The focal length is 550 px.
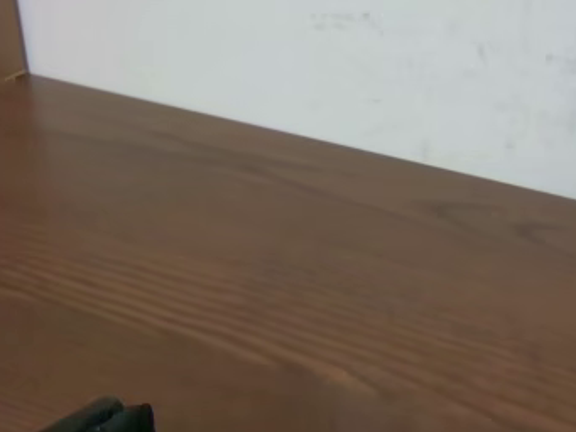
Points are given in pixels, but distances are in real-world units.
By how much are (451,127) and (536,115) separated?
0.090 meters

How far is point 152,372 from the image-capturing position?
326mm

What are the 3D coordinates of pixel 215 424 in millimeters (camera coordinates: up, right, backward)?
(-110, -37, -296)

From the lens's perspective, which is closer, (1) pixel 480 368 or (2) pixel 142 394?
(2) pixel 142 394

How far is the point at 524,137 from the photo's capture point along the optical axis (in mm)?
557

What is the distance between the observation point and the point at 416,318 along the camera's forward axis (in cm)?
37.8

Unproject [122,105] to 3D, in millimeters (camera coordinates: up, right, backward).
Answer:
(127, -185, -680)

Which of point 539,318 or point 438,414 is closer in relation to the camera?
point 438,414

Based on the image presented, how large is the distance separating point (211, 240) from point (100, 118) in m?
0.266

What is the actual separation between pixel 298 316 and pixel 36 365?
0.152 m

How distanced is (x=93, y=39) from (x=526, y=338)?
584 millimetres

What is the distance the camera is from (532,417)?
30.3 cm

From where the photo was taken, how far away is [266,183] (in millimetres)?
541

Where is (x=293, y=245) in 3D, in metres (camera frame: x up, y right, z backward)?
(-0.024, 0.006, -0.449)

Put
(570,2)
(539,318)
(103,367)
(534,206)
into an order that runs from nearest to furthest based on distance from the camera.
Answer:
(103,367) < (539,318) < (570,2) < (534,206)

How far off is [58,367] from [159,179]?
0.233 meters

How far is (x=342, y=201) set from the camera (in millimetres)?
521

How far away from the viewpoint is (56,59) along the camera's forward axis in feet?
2.364

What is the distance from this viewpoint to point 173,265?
0.417 meters

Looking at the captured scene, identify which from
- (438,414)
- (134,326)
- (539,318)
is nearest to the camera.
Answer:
(438,414)

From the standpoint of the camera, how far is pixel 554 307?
0.396 meters

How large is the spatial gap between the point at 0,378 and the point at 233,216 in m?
0.213
